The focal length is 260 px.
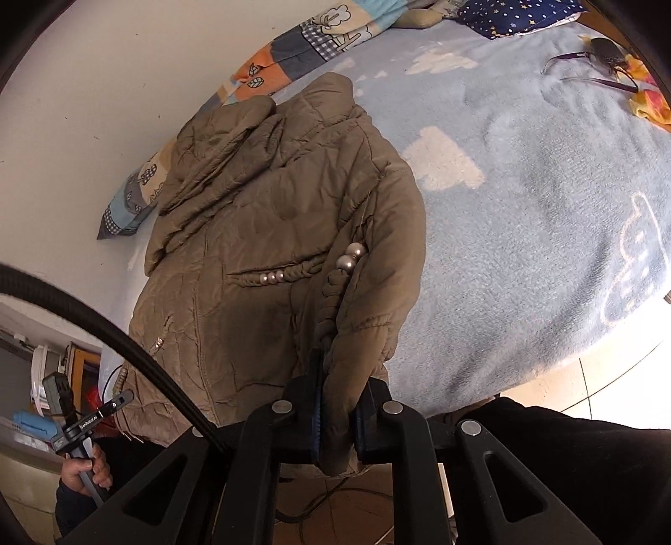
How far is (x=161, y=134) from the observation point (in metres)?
1.006

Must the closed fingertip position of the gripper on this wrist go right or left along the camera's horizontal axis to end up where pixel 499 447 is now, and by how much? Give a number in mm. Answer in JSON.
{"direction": "right", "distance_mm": 47}

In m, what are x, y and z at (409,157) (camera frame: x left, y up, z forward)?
(-0.081, 0.133, 0.232)

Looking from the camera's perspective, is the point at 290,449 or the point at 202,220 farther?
the point at 202,220

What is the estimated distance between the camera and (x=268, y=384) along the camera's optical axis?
206 millimetres

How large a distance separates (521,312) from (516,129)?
0.186 metres

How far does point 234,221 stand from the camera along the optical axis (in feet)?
0.972

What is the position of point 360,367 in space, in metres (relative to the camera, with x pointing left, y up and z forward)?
(-0.011, -0.030, 0.093)

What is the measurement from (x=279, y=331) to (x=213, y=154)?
28.5 cm

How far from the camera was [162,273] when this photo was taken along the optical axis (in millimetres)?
395

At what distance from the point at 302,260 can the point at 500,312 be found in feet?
0.537

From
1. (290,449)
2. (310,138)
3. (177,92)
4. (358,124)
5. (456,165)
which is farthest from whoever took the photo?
(177,92)

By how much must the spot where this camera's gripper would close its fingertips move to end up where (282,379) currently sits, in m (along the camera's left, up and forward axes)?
(0.041, -0.040, 0.071)

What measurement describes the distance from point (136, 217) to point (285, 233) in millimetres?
1097

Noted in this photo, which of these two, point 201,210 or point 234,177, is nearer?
point 234,177

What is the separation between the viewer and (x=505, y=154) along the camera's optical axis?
0.575ft

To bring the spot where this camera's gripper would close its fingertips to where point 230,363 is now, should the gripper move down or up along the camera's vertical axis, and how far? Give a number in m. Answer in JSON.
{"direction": "down", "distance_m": 0.040}

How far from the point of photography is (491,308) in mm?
162

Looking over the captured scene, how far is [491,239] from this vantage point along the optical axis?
0.552 ft

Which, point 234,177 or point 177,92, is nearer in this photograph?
point 234,177

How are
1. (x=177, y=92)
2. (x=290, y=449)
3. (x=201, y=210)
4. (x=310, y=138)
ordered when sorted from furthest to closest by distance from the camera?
(x=177, y=92)
(x=201, y=210)
(x=310, y=138)
(x=290, y=449)

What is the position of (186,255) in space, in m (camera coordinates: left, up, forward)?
(0.230, 0.050, 0.364)

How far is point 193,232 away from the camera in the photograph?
38.2 cm

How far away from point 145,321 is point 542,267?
549mm

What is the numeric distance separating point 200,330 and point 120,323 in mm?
653

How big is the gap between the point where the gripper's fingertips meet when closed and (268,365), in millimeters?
103

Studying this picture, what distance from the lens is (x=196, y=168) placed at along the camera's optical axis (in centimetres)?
32.8
